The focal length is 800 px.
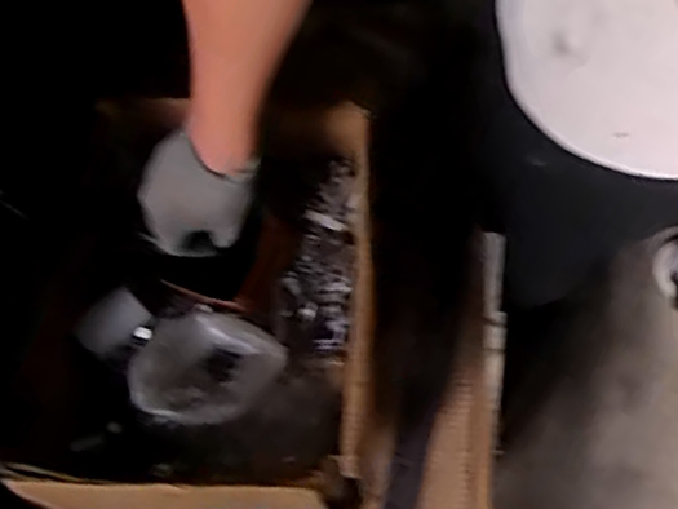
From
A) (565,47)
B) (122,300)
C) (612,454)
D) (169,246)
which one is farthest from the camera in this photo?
(612,454)

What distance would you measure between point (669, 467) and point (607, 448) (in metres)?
0.10

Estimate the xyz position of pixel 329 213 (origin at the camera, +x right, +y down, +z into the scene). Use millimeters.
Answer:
(-9, -41, 813)

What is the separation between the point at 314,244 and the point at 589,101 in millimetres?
418

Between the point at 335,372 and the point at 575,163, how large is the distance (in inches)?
14.25

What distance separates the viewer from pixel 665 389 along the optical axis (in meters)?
1.32

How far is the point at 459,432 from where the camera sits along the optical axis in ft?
2.79

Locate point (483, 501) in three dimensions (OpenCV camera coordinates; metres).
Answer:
(0.149, 0.255, 0.824)

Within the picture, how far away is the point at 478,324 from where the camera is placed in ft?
2.90

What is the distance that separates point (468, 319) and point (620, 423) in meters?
0.58

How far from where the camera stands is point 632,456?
4.300 ft

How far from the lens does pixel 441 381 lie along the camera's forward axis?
0.87 m

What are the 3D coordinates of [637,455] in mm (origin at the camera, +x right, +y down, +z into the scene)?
(490, 330, 1309)

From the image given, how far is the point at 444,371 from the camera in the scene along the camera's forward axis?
2.873 feet

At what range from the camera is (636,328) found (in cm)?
134.1

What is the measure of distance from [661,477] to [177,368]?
2.965 feet

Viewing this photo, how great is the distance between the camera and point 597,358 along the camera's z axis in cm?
134.7

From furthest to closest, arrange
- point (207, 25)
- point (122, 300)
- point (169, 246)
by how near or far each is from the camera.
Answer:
1. point (122, 300)
2. point (169, 246)
3. point (207, 25)

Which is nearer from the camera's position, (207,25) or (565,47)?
(565,47)

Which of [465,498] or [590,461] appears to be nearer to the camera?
[465,498]

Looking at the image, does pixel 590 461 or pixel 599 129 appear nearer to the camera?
pixel 599 129

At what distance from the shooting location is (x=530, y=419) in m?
1.34

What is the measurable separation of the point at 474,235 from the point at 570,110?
451mm
